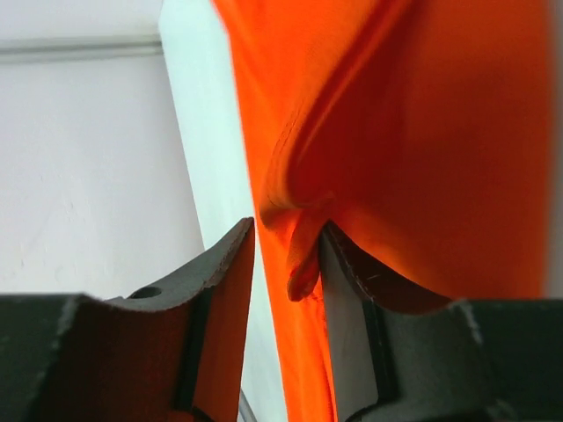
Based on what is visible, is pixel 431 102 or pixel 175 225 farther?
pixel 175 225

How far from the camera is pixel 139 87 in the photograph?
0.690 metres

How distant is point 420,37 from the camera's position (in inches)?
4.28

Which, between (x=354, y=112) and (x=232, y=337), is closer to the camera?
(x=232, y=337)

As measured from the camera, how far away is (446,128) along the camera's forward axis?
11.3cm

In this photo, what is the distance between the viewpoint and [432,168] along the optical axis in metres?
0.122

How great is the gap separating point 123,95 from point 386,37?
69.0 centimetres

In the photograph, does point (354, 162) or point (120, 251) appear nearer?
point (354, 162)

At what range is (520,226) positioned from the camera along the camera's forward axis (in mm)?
105

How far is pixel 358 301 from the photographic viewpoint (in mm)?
69

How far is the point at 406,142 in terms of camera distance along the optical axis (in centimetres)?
12.7

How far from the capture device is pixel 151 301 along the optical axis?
0.214 feet

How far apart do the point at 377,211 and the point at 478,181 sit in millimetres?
42

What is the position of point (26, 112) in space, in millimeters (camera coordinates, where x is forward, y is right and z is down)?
(615, -468, -184)

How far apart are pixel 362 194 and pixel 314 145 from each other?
0.030m

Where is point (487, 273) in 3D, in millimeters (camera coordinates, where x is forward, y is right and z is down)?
(115, 68, 20)

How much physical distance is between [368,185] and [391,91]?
0.038m
